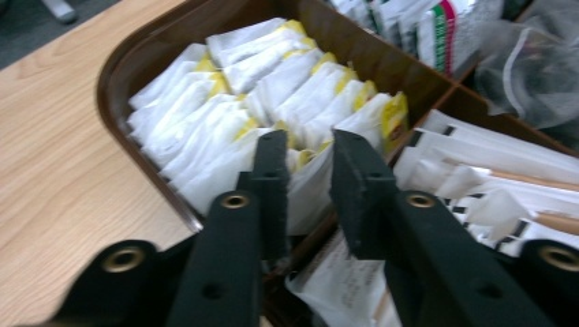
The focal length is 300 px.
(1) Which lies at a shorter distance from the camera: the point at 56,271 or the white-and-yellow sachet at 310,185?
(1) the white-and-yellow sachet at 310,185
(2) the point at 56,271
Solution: (1) the white-and-yellow sachet at 310,185
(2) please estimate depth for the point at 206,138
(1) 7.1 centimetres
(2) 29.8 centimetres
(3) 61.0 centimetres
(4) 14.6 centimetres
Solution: (4) 14.6 centimetres
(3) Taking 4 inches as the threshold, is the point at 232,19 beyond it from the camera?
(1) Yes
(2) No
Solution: (1) Yes
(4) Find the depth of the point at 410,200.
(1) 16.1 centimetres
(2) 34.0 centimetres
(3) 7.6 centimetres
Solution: (3) 7.6 centimetres
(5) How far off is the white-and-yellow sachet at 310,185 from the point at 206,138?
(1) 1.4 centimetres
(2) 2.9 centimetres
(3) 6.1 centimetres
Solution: (3) 6.1 centimetres
